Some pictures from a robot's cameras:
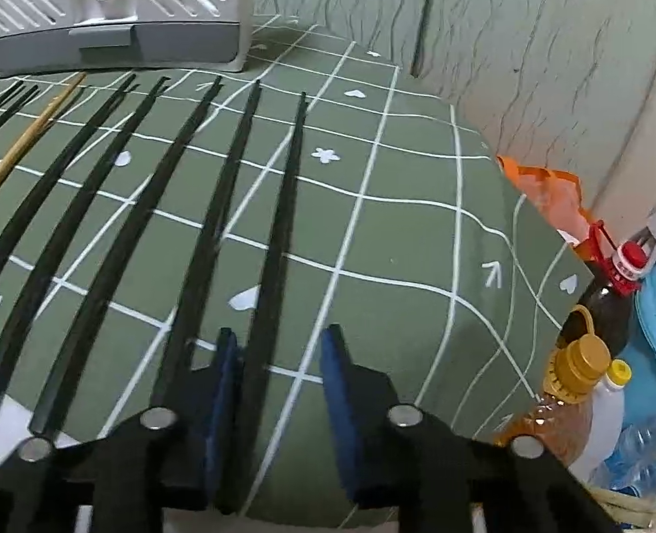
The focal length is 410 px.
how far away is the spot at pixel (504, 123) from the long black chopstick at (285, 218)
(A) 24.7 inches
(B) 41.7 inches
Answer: A
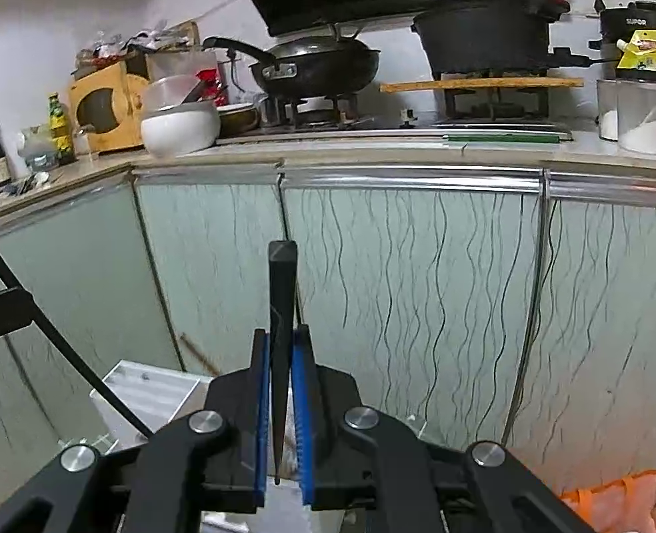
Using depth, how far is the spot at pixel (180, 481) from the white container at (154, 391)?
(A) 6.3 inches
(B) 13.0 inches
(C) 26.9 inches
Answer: B
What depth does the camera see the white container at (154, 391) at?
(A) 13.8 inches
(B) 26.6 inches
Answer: A
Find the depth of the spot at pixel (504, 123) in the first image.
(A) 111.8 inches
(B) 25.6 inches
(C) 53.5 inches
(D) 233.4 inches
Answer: B
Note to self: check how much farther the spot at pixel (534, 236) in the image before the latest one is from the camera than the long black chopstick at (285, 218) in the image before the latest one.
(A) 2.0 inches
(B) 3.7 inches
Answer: A
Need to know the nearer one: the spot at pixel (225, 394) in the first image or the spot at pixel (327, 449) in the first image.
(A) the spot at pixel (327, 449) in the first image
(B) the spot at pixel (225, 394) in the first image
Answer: B
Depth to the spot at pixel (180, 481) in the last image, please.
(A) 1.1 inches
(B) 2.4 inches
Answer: B
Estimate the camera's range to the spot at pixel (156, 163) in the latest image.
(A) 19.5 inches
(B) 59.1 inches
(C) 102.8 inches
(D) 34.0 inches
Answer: D
